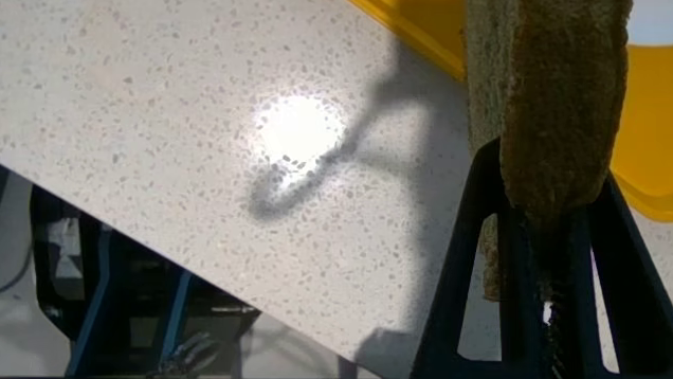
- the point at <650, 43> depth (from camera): 0.388 m
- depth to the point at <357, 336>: 0.456 m
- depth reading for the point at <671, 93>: 0.411 m
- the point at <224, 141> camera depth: 0.434 m
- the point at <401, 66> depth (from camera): 0.418 m
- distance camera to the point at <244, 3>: 0.415 m
